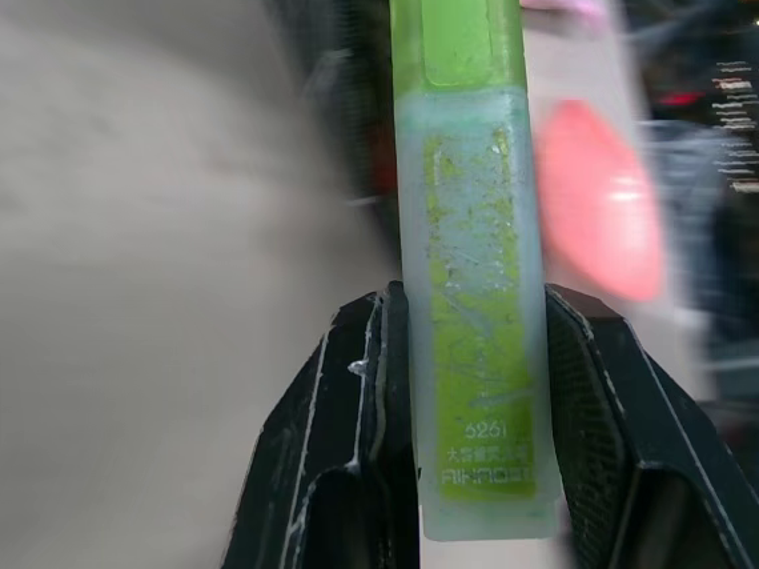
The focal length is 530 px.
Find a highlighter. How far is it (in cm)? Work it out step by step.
Pixel: (464, 249)
Opposite edges: (401, 241), (538, 229)
Size in the image = sqrt((538 - 401)^2 + (241 - 229)^2) = 138 px
Actual size: about 2.3 cm
Distance = focal length * actual size / size in the image = 530 * 2.3 / 138 = 8.8 cm
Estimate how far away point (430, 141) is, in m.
0.090
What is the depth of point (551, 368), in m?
0.085
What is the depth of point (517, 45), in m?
0.094
